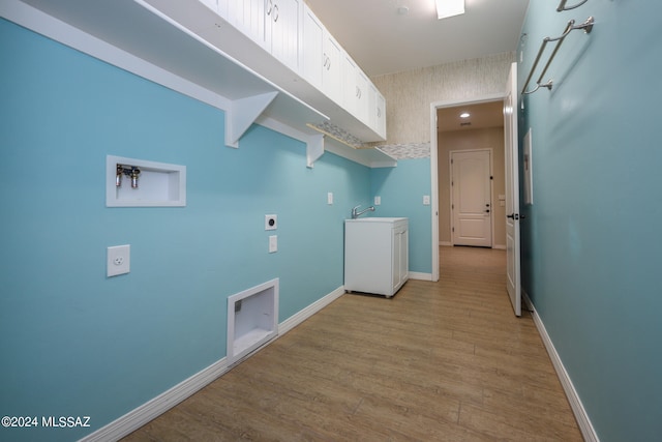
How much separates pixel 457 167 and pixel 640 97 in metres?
6.48

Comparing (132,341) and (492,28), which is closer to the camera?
(132,341)

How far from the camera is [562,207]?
156cm

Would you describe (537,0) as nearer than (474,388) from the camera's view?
No

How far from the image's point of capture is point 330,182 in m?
2.83

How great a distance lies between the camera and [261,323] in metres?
2.08

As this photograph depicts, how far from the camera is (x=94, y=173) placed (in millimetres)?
1067

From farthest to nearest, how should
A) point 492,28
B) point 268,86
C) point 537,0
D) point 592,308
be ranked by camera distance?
point 492,28 > point 537,0 > point 268,86 > point 592,308

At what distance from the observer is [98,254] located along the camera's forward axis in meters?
1.08

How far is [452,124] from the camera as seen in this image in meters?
6.23

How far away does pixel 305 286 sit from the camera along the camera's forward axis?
2.45 metres

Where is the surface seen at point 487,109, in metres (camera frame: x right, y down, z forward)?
(2.95, -2.10, 5.25)

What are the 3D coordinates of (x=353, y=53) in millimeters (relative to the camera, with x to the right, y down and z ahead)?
(268, -2019, 3365)

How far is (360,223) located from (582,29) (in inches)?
84.9

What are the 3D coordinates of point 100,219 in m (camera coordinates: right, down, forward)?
(-0.89, 0.00, 1.08)

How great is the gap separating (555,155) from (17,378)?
2.61 m

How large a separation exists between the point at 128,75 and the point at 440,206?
6.81 metres

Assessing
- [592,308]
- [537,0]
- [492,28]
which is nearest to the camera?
[592,308]

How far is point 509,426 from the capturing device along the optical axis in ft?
4.03

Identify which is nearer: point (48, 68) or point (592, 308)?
point (48, 68)

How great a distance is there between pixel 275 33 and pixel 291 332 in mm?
2017

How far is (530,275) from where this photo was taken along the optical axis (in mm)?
2637

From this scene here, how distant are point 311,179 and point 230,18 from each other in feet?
4.56
